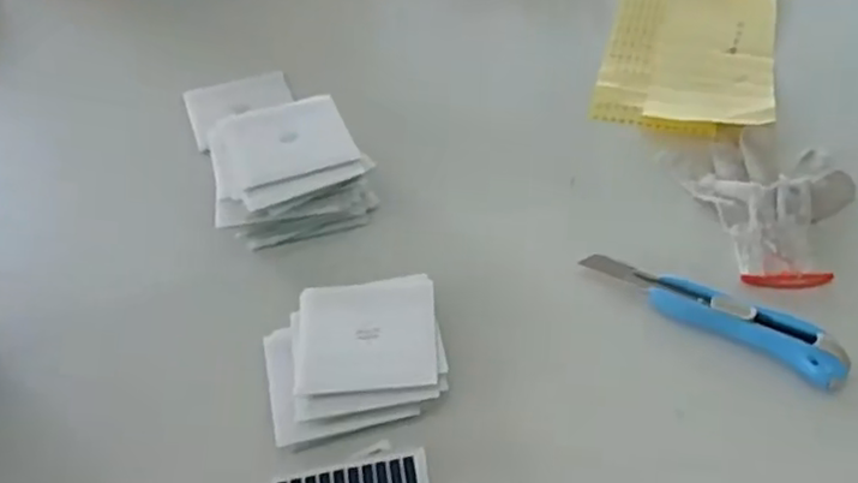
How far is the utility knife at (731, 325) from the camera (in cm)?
55.1
